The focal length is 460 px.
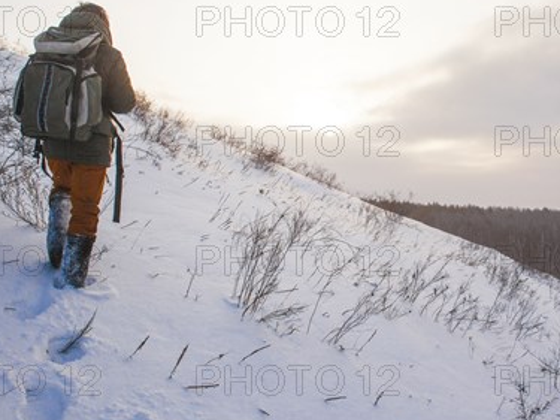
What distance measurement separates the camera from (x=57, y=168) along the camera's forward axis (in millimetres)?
2969

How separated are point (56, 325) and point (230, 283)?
4.25ft

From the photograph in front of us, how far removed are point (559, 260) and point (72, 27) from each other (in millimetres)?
39907

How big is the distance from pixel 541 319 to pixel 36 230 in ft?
21.9

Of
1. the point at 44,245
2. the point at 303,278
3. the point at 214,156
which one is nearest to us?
the point at 44,245

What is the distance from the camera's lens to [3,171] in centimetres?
378

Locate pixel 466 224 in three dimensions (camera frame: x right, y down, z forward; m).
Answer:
(25.70, 2.12, 60.11)

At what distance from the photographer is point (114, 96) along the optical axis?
9.59ft

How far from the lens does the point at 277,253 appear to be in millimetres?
3659

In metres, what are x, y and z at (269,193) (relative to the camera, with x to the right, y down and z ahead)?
(-0.16, -0.31, 8.50)

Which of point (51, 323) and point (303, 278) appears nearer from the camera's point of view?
point (51, 323)

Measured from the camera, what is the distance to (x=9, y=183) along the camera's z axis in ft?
12.1

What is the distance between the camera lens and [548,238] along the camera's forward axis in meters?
58.5

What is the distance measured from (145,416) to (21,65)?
375 inches

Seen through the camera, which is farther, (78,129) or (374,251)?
(374,251)

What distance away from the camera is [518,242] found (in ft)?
172

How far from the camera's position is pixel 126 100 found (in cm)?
294

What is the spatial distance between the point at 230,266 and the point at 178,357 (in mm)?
1378

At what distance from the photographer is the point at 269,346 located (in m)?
2.96

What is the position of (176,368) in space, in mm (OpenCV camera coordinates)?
(-525, 828, 2554)

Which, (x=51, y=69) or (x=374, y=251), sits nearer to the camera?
(x=51, y=69)

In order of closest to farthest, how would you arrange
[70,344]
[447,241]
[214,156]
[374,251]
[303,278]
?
1. [70,344]
2. [303,278]
3. [374,251]
4. [214,156]
5. [447,241]

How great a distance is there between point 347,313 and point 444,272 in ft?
12.5
